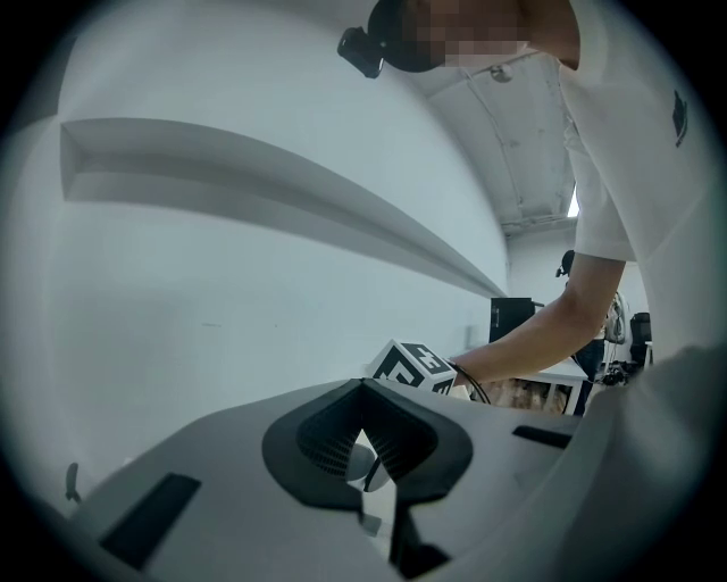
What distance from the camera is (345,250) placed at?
599 mm

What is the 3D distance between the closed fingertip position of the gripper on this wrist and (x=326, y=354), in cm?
48.3

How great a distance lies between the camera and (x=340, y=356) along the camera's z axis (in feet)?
1.90

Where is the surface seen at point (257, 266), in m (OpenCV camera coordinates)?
(-0.282, -0.063, 0.416)

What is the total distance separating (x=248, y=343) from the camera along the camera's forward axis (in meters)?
0.39

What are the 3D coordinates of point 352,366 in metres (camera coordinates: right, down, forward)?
(-0.036, 0.286, 0.607)

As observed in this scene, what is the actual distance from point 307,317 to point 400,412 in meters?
0.47

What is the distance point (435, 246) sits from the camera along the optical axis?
2.892 feet

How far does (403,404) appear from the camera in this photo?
0.254 feet

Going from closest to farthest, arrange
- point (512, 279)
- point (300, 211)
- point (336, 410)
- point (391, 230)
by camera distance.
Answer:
point (336, 410) → point (300, 211) → point (391, 230) → point (512, 279)

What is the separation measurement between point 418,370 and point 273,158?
0.49m

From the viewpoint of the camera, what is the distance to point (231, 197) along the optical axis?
361mm

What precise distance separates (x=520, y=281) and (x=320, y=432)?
13.737 ft

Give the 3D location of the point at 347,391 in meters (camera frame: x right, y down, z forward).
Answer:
(-0.009, 0.061, 0.094)

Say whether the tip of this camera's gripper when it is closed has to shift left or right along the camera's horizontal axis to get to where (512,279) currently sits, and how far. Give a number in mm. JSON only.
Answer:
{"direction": "right", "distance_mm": 3105}

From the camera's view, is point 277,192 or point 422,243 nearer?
point 277,192

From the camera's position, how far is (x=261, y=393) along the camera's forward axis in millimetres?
401

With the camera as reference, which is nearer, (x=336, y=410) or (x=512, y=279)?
(x=336, y=410)

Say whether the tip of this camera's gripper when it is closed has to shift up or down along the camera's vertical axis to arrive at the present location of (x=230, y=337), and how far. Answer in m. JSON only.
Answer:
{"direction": "down", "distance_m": 0.066}

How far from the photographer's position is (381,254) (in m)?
0.71

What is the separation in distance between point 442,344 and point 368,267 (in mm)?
836

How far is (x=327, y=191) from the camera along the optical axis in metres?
0.46

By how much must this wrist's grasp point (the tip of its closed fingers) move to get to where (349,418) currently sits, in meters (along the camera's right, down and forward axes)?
(-0.016, 0.025, -0.020)

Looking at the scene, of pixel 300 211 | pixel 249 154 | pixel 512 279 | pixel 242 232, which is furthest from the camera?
pixel 512 279

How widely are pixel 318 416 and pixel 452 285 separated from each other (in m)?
1.36

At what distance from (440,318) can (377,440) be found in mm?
1118

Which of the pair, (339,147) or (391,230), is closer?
(339,147)
